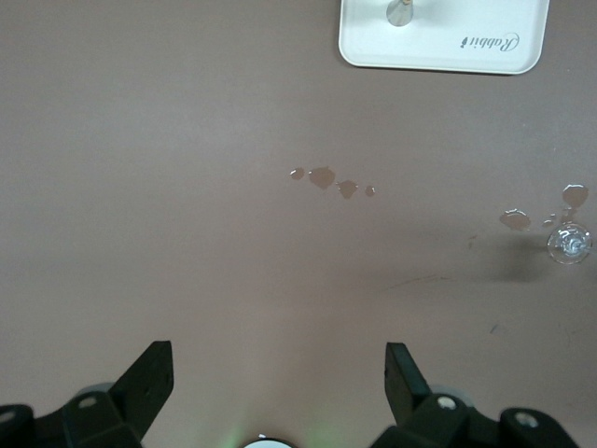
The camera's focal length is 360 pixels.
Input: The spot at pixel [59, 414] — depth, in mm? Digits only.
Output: 105
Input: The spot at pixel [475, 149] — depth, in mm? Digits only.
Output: 583
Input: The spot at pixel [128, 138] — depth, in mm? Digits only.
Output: 604
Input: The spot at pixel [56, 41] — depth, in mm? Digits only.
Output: 583
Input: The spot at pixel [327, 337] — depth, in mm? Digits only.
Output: 646
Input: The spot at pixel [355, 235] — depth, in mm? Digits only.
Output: 614
